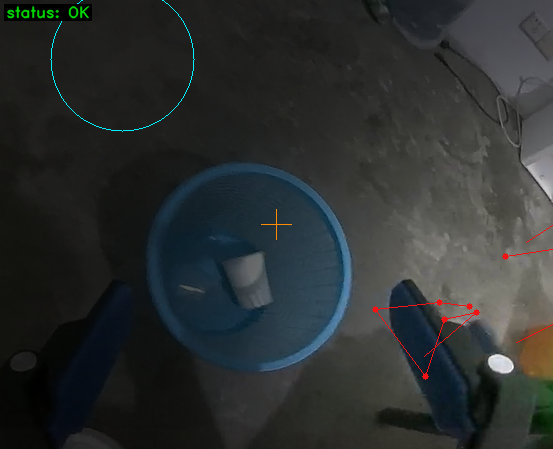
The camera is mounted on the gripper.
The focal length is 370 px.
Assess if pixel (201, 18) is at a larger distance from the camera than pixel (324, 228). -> yep
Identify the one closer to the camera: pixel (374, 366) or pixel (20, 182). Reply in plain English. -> In the comparison between pixel (374, 366) and pixel (20, 182), the closer to the camera is pixel (20, 182).
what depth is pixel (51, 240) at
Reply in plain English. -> Judging by eye, pixel (51, 240) is 516 mm from the camera.
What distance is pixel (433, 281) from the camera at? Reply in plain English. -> Relative to the camera, pixel (433, 281) sits at a depth of 789 mm.
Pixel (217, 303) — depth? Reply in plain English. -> The distance between the lens and pixel (217, 303) is 536 mm.
